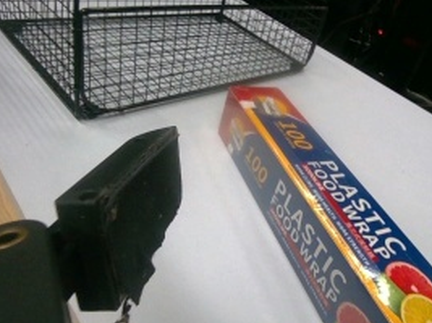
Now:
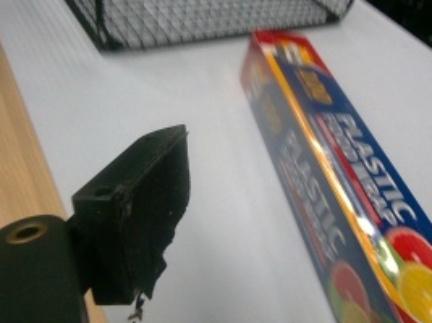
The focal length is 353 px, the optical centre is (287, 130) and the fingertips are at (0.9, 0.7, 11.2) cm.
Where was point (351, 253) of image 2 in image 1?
[353, 291]
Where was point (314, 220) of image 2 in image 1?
[312, 264]
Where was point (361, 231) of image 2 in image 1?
[360, 268]
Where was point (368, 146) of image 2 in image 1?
[352, 187]
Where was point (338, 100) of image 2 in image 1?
[319, 147]
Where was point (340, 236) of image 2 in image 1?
[340, 275]
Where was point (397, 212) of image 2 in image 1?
[388, 246]
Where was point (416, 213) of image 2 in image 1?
[405, 245]
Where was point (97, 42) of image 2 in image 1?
[73, 107]
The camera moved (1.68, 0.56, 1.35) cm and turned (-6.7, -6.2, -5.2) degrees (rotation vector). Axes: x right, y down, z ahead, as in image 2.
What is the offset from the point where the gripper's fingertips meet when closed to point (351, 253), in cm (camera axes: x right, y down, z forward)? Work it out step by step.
Same point in image 1: (353, 291)
Lens distortion: small
With the camera's turn undone = (353, 291) rotated by (6.7, 6.2, 5.2) degrees = (377, 253)
Disparity in x = 377 - 351 = 26 px
Pixels from centre = 377 - 287 = 90 px
Depth = (focal length · move right - pixels from centre · move ahead) / disparity = (353 · 1.68 - 90 · 1.35) / 26 = (593.04 - 121.5) / 26 = 471.54 / 26 = 18.1 cm
Right of the camera = (x - centre x) · depth / focal length = (351 - 287) · 18.1 / 353 = 3.3 cm
Down from the camera = (y - centre y) · depth / focal length = (253 - 130) · 18.1 / 353 = 6.3 cm
Offset = (right, down, depth) - fingertips = (3.3, 6.3, 18.1) - (0.9, 0.7, 11.2) = (2.4, 5.6, 6.9) cm
Would closing now pinch that exact spot? no
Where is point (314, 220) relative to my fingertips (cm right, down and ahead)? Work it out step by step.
Same point in image 1: (312, 264)
Lens distortion: small
With the camera's turn undone = (312, 264) rotated by (6.7, 6.2, 5.2) degrees = (339, 223)
Disparity in x = 339 - 314 = 25 px
Pixels from centre = 339 - 287 = 52 px
Depth = (focal length · move right - pixels from centre · move ahead) / disparity = (353 · 1.68 - 52 · 1.35) / 25 = (593.04 - 70.2) / 25 = 522.84 / 25 = 20.9 cm
Right of the camera = (x - centre x) · depth / focal length = (314 - 287) · 20.9 / 353 = 1.6 cm
Down from the camera = (y - centre y) · depth / focal length = (220 - 130) · 20.9 / 353 = 5.3 cm
Offset = (right, down, depth) - fingertips = (1.6, 5.3, 20.9) - (0.9, 0.7, 11.2) = (0.7, 4.6, 9.7) cm
Would closing now pinch that exact spot? no
